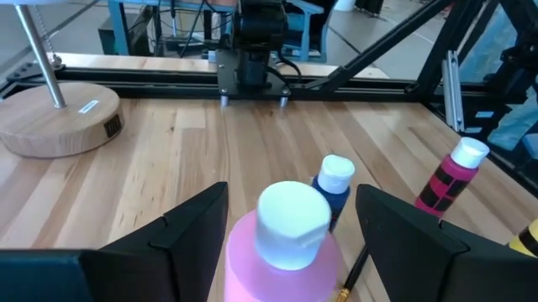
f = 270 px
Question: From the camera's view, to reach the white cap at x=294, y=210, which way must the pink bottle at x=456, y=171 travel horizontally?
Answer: left

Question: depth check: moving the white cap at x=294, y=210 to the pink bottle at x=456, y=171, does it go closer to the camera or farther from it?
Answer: farther

